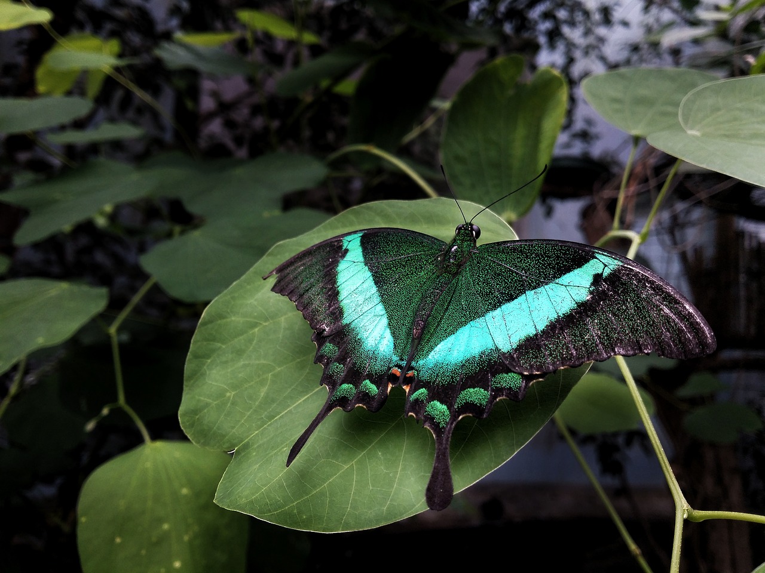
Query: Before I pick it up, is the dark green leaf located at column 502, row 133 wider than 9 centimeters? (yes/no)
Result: no
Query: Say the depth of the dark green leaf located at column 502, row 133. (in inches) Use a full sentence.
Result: From the lens, the dark green leaf located at column 502, row 133 is about 5.8 inches away.
